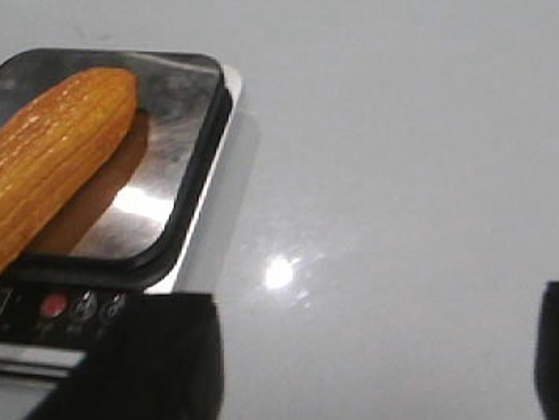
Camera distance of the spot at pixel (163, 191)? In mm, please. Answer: Roughly 385 millimeters.
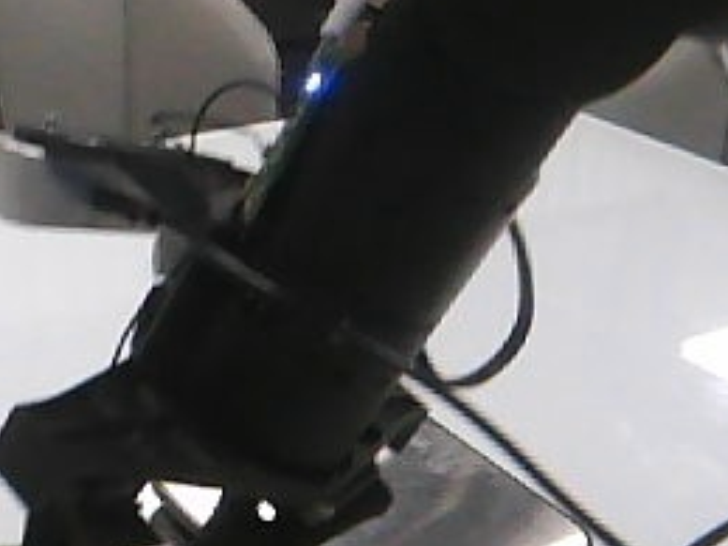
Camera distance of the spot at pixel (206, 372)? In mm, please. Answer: Roughly 341 millimeters.
